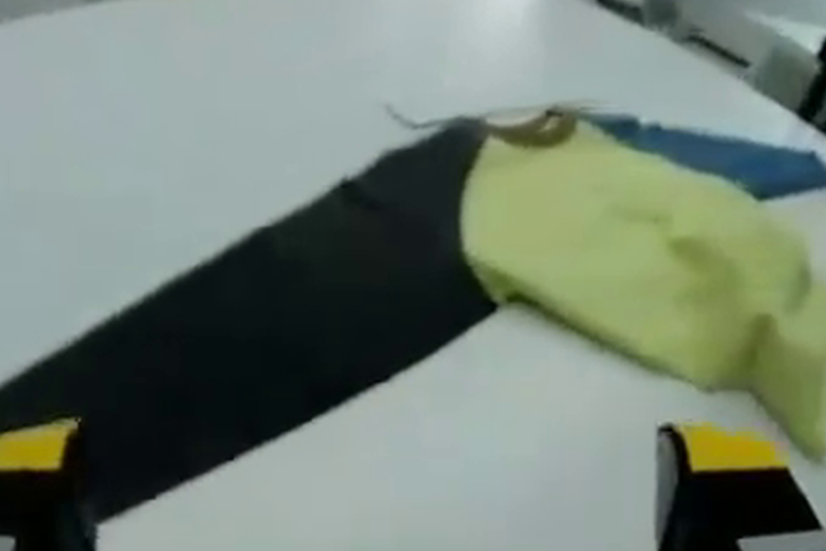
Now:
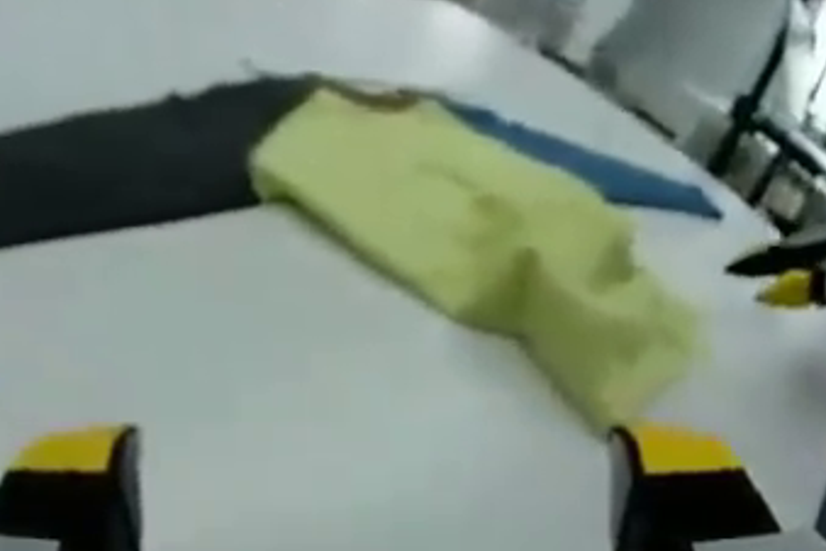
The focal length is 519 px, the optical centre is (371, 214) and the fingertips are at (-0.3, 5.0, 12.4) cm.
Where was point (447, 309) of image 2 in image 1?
[696, 384]
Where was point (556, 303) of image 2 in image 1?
[777, 348]
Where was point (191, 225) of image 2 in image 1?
[439, 358]
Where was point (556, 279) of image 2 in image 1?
[780, 328]
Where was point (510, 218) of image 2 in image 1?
[724, 268]
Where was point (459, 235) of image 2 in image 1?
[677, 293]
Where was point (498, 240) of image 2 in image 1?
[720, 296]
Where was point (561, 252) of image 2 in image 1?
[775, 297]
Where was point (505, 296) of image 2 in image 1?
[743, 358]
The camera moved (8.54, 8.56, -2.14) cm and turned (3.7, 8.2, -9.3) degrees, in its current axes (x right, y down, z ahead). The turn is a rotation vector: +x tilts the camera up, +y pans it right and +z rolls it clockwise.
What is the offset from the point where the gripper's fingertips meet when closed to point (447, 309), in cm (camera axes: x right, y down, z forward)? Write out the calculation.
Match in image 1: (696, 384)
Lens distortion: too large to triangulate
Depth ≈ 28.0 cm
Right of the camera = (x − centre x) × depth / focal length = (447 − 371) × 28.0 / 519 = 4.1 cm
Down from the camera = (y − centre y) × depth / focal length = (309 − 214) × 28.0 / 519 = 5.1 cm
Offset = (right, down, depth) − fingertips = (4.1, 5.1, 28.0) − (-0.3, 5.0, 12.4) = (4.4, 0.1, 15.6) cm
If I closed now, would that point be between the fingertips? no
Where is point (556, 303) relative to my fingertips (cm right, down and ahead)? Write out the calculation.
Match in image 1: (777, 348)
Lens distortion: too large to triangulate
Depth ≈ 25.9 cm
Right of the camera ≈ 9.8 cm
Down from the camera ≈ 4.7 cm
Offset = (right, down, depth) − fingertips = (9.8, 4.7, 25.9) − (-0.3, 5.0, 12.4) = (10.1, -0.3, 13.5) cm
If I closed now, would that point be between the fingertips? no
